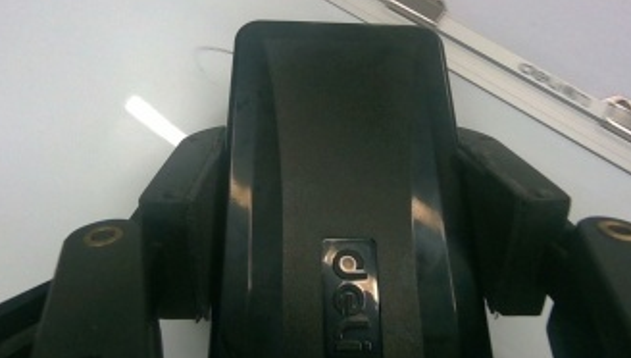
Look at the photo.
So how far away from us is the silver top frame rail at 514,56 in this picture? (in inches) 5 in
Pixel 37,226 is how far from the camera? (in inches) 4 in
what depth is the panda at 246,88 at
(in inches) This photo doesn't show any panda.
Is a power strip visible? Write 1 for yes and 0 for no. 0
